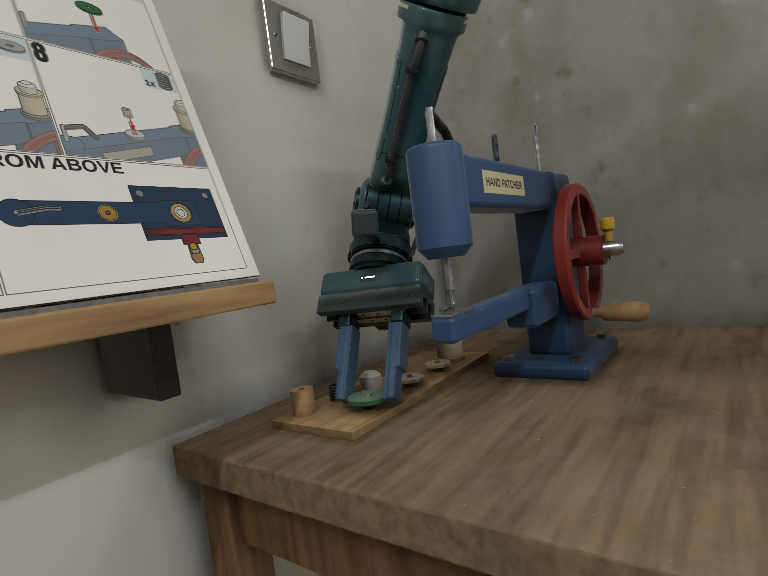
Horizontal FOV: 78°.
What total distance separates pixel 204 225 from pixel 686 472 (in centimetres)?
35.1

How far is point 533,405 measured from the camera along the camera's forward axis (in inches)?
16.50

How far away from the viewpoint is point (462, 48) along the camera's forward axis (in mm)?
808

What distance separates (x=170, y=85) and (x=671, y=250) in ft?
2.133

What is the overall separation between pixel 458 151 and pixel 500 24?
1.828 ft

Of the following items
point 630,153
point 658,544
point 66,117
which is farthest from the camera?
point 630,153

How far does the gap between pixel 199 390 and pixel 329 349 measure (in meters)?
0.193

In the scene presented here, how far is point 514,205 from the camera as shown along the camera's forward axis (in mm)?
423

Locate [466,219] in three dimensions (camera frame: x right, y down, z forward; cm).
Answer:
(5.9, -4.9, 33.9)

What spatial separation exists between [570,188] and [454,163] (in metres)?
0.214

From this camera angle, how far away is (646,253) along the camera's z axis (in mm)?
684

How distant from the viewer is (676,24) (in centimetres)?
63.0

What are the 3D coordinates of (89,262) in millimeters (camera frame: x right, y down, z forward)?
(-173, -15, 279)

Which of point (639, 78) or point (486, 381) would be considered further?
point (639, 78)

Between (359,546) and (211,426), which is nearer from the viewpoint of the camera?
(359,546)

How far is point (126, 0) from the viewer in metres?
0.385

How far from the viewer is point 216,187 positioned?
0.373m

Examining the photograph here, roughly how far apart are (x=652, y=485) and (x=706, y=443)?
72 millimetres

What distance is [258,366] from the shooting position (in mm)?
540

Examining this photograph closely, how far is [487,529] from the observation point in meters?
0.250

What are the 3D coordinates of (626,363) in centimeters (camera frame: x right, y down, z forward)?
(26.1, 8.1, 51.1)

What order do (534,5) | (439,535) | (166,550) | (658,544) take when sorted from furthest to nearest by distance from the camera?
(534,5) → (166,550) → (439,535) → (658,544)

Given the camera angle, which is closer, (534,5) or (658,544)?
(658,544)
